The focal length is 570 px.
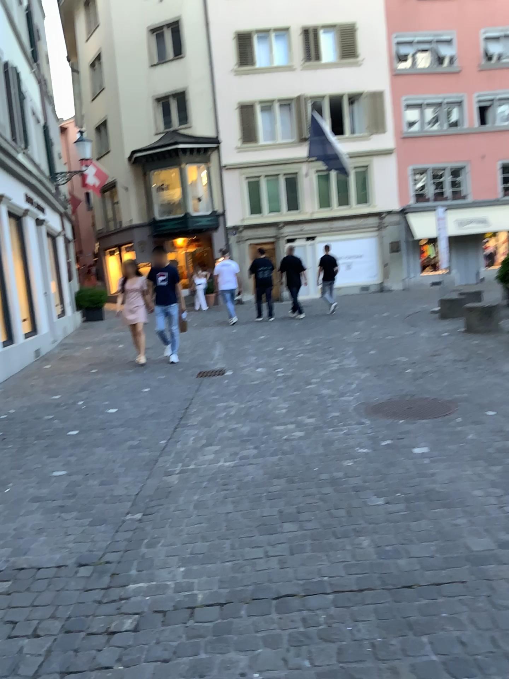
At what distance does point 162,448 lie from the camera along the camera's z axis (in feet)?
13.8

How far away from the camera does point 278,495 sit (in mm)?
3109

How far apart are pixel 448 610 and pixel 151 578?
1196mm

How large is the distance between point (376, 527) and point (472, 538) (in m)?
0.41

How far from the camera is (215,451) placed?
404 centimetres

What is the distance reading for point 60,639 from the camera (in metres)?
2.08

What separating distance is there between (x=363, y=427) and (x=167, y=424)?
1.67 meters

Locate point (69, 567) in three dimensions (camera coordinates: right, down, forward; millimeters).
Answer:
(-837, 1068, 2574)

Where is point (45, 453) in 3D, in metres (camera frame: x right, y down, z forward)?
(-1.57, 0.91, 4.27)

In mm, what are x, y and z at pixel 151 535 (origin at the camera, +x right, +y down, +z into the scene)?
(-505, 1006, 2803)

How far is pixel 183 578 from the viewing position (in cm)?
238

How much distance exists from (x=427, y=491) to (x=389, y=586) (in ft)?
3.02

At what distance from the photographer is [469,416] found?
4.22m

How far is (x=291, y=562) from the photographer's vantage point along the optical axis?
2.39 metres

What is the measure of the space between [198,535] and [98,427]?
2.40 m

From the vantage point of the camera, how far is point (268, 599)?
2.14 meters

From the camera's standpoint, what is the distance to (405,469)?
329cm
